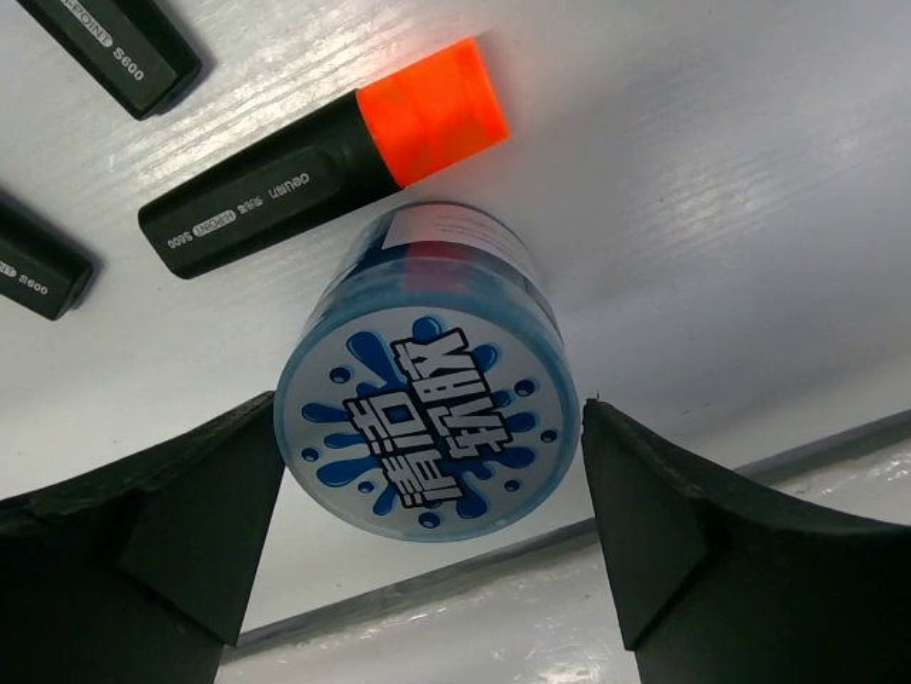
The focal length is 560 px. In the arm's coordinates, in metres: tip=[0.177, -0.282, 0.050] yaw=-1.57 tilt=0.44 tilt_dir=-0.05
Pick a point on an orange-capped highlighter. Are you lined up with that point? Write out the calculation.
Orange-capped highlighter: at (416, 121)
Spot straight below the gripper: (432, 409)
Error right in the picture ~ -0.004 m
Error up in the picture ~ 0.070 m
Picture right, in the arm's axes = (cos(yaw), sin(yaw)) = (cos(-1.57), sin(-1.57)) = (0.001, -1.000)
Picture up, in the arm's axes = (-sin(yaw), cos(yaw)) = (1.000, 0.001)
Move = error right * picture right + error up * picture up = -0.004 * (0.001, -1.000) + 0.070 * (1.000, 0.001) = (0.070, 0.004) m
Goal = tip + move = (0.177, -0.282) + (0.070, 0.004) = (0.247, -0.278) m
Length of the move = sqrt(0.070**2 + 0.004**2) = 0.070 m
Lined up (within 0.02 m)? 0.070 >= 0.02, so no
